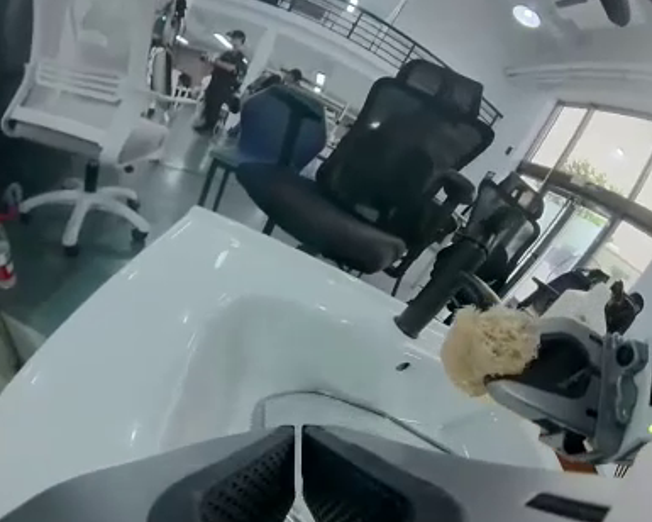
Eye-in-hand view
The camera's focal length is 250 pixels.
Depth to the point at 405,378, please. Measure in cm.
33.7 cm
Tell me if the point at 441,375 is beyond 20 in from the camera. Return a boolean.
false
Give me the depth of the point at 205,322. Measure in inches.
7.7 in
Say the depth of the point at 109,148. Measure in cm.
51.4 cm
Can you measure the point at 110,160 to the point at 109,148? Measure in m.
0.032 m
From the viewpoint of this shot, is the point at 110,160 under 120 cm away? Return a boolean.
true
